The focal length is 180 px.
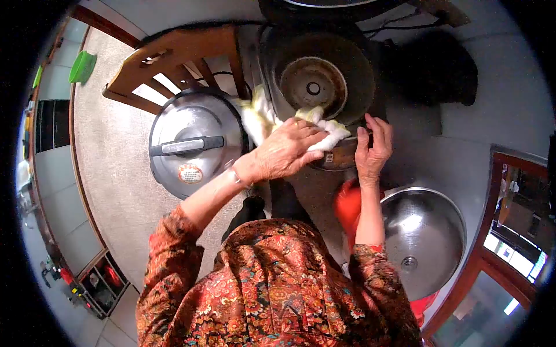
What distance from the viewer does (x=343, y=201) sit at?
116.5cm

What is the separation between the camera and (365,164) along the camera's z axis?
0.319 meters

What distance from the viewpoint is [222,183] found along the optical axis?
0.279 metres

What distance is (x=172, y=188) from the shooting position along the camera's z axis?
0.507 m

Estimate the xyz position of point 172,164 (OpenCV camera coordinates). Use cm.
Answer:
(-36.8, -3.5, 47.4)

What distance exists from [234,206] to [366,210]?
112.2 cm

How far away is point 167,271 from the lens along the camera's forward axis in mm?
180

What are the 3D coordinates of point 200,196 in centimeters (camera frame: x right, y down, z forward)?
(-14.9, 3.4, 27.1)

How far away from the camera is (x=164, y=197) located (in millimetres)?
1230

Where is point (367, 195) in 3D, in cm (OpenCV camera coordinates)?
(16.3, 4.2, 34.8)

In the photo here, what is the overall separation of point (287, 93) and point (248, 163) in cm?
25.7

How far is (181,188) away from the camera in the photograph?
0.504 m

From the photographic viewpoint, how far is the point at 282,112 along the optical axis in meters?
0.326

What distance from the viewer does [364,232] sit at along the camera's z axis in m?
0.357
